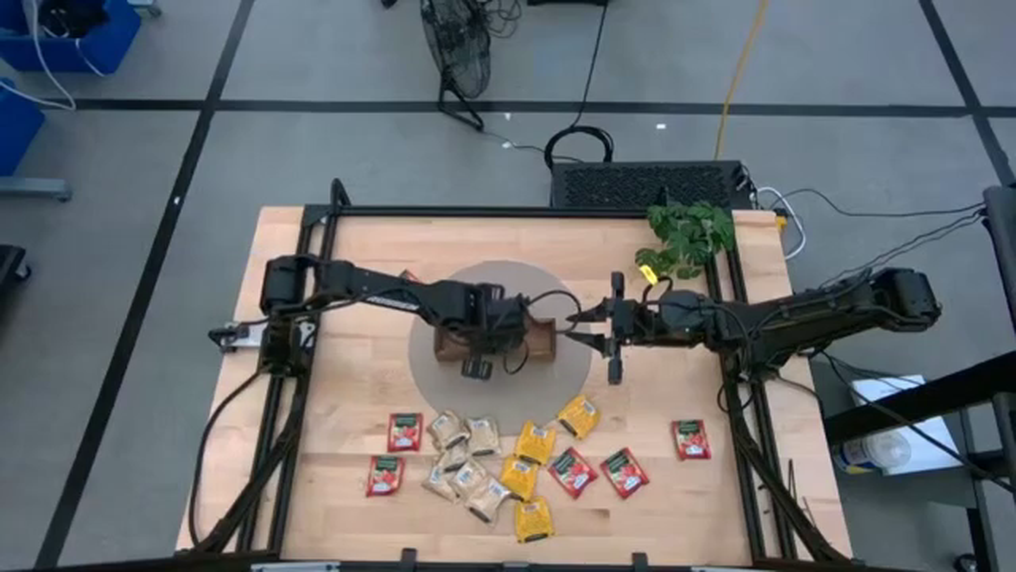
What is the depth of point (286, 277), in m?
0.703
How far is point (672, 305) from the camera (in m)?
0.714
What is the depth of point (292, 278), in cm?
70.7
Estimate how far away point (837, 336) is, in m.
0.794
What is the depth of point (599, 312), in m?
0.807
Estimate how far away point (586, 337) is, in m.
0.803
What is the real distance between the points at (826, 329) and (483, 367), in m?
0.573
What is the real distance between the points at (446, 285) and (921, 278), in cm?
67.9
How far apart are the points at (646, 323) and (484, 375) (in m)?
0.318
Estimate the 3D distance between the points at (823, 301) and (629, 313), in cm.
26.9
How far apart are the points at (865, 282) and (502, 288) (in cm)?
57.5
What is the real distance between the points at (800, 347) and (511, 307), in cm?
48.6
